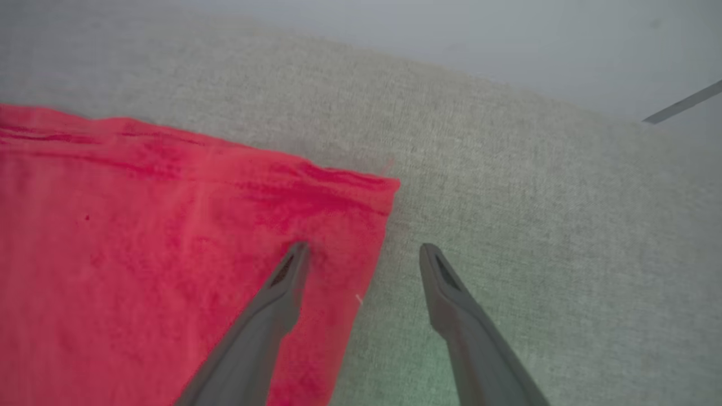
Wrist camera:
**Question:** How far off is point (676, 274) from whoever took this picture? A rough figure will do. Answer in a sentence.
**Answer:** In camera coordinates, point (676, 274) has a depth of 5 inches.

